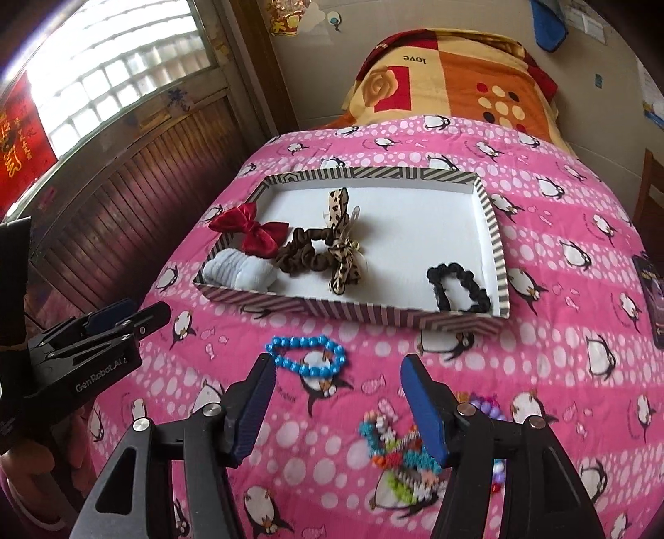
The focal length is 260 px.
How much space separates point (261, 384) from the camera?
0.094 metres

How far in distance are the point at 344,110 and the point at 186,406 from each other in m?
0.817

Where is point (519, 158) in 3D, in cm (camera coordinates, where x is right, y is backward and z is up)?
(32.7, -31.7, 24.1)

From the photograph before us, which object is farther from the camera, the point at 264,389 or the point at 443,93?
the point at 443,93

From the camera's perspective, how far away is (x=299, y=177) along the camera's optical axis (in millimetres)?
374

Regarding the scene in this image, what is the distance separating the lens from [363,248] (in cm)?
29.0

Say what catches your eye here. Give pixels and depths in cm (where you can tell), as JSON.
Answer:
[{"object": "white scrunchie", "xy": [240, 272], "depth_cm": 26.5}, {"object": "red bow", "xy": [251, 231], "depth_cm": 30.6}, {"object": "brown scrunchie", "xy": [305, 253], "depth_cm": 26.7}, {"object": "black scrunchie", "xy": [456, 287], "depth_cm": 23.4}, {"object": "blue bead bracelet", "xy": [309, 356]}, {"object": "striped-rim white tray", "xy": [353, 312], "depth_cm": 22.1}]

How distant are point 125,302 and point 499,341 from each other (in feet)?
1.131

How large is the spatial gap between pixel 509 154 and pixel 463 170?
0.117m

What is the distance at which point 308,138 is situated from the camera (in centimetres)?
49.3

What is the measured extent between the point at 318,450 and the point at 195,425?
0.478 ft

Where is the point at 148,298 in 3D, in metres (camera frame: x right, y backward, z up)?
(-0.299, -0.332, -0.006)

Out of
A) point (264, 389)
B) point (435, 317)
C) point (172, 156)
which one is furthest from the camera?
point (172, 156)

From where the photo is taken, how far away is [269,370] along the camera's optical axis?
0.108 meters

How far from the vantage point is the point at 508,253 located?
0.248 meters

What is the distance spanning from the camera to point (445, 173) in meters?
0.301

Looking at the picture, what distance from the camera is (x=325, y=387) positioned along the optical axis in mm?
210

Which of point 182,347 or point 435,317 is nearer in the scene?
point 435,317
